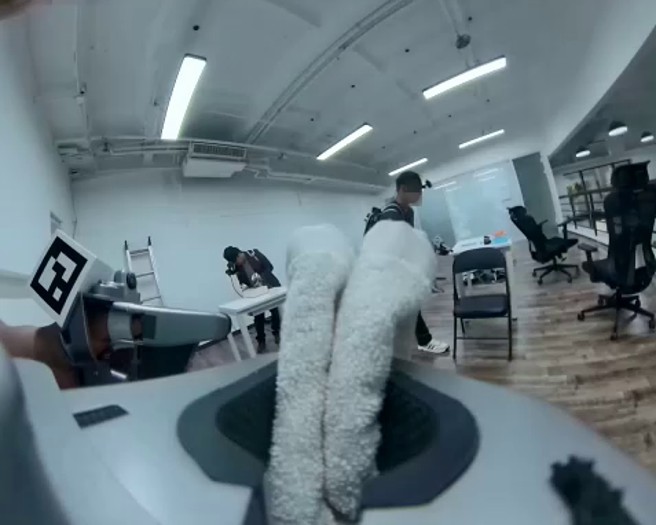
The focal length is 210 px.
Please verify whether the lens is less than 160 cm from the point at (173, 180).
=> no
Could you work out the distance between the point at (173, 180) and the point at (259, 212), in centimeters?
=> I'd say 169.3 cm.
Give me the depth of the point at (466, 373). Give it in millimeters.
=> It's 1202 mm away.
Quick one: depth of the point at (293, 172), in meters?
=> About 4.292 m from the camera.
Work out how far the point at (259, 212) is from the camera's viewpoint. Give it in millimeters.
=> 4015 mm or so.
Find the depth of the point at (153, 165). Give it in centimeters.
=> Somewhere near 261.4 cm.
